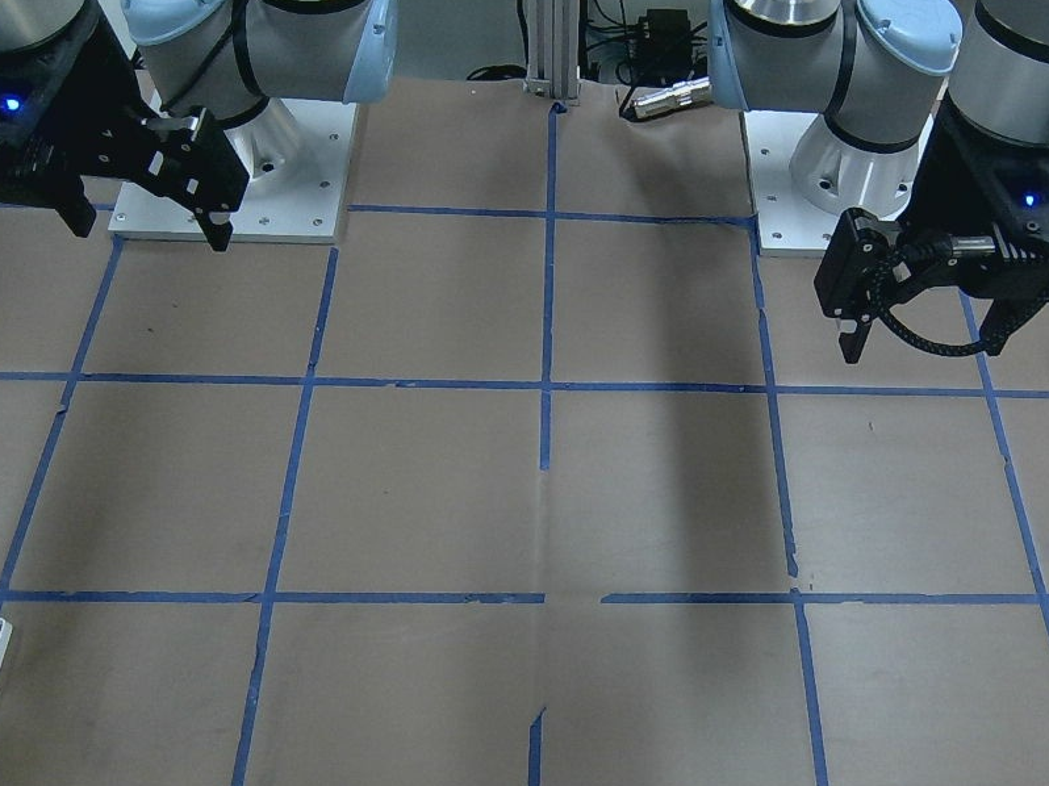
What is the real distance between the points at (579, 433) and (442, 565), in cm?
19.6
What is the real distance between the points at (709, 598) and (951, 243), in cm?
45.1
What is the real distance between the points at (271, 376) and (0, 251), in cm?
37.0
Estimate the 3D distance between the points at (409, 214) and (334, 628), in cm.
51.3
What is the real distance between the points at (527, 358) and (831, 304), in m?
0.514
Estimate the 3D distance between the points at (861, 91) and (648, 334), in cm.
33.5
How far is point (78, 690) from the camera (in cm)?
79.1
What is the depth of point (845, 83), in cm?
95.0
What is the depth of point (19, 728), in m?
0.772
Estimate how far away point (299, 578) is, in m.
0.854
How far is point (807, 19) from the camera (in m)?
0.898
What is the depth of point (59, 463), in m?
0.901
